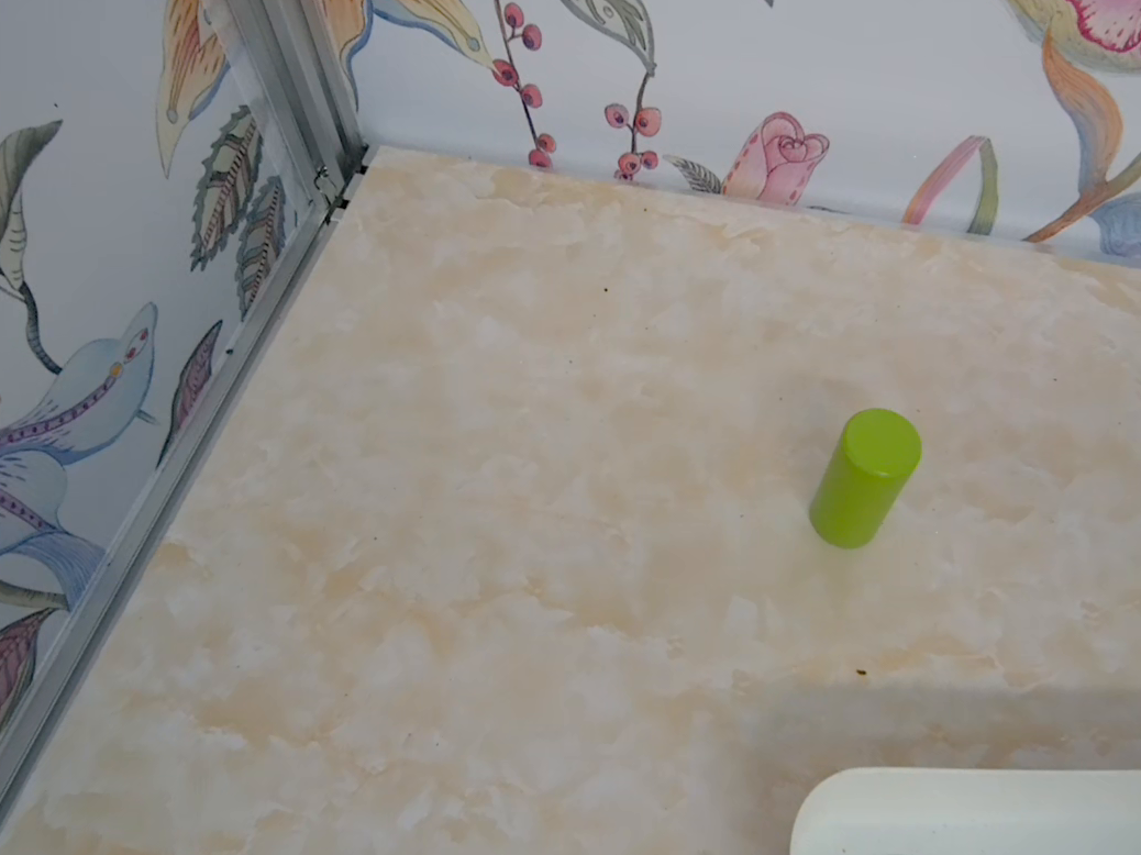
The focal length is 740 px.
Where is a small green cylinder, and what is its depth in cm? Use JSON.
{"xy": [872, 465], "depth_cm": 27.2}
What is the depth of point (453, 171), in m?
0.434
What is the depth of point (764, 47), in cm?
38.0
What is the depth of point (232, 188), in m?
0.415
